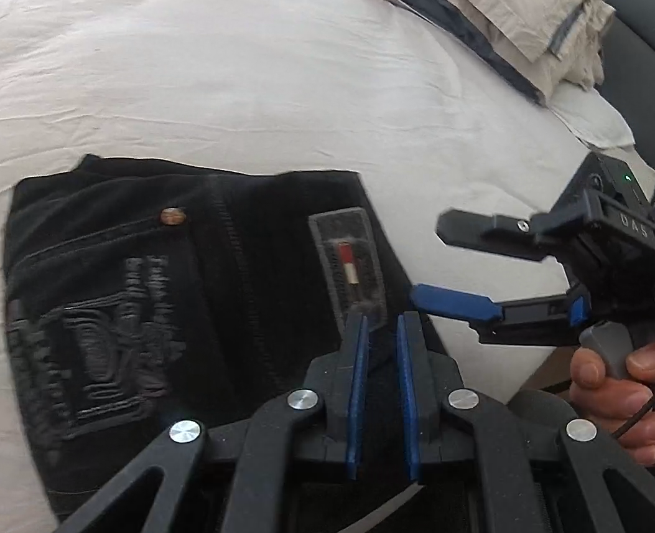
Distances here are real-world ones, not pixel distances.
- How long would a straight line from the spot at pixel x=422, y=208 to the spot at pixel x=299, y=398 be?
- 31.9 centimeters
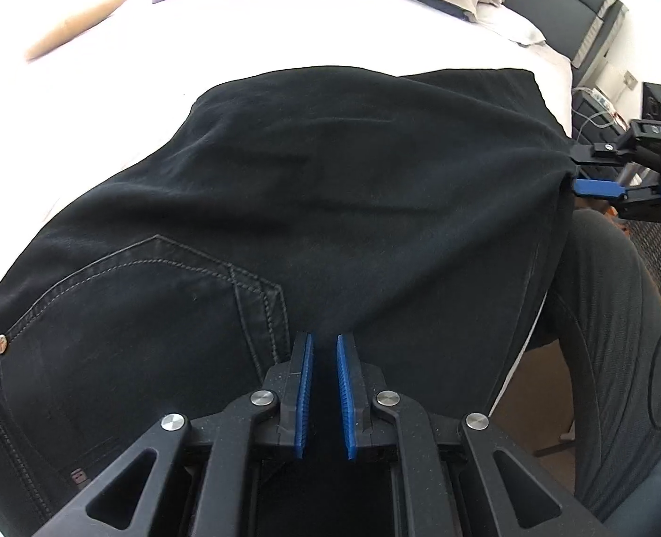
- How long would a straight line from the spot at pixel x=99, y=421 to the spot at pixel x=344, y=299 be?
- 13.2 centimeters
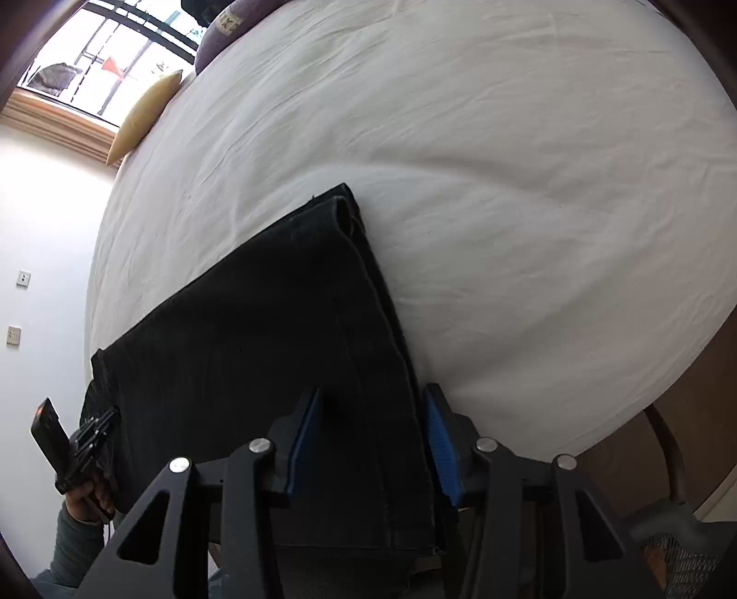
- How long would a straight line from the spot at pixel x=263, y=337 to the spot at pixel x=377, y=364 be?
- 6.3 centimeters
